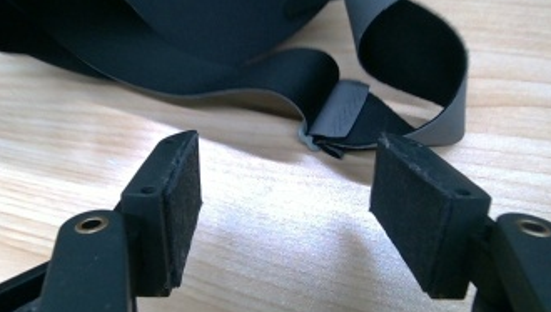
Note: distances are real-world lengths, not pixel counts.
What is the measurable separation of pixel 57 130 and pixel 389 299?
142 mm

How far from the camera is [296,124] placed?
15.1 cm

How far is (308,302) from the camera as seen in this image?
0.12m

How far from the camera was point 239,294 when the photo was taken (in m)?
0.12

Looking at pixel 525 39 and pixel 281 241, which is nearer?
pixel 281 241

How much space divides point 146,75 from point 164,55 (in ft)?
0.05

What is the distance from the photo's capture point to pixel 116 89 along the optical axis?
15.6 cm

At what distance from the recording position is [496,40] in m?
0.17

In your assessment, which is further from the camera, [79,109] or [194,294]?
[79,109]

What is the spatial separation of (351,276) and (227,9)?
13.6 centimetres

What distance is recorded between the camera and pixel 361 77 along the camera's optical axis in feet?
0.53

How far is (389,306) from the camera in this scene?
119 millimetres

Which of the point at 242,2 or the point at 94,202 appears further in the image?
the point at 242,2

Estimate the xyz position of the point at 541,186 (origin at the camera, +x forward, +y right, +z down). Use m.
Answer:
(0.140, 0.099, 0.011)

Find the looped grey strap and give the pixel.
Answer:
[439, 64]

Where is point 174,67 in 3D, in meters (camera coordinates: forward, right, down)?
(0.159, -0.045, -0.040)

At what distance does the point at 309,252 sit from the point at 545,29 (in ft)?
0.53

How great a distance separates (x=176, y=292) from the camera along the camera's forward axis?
0.387 ft
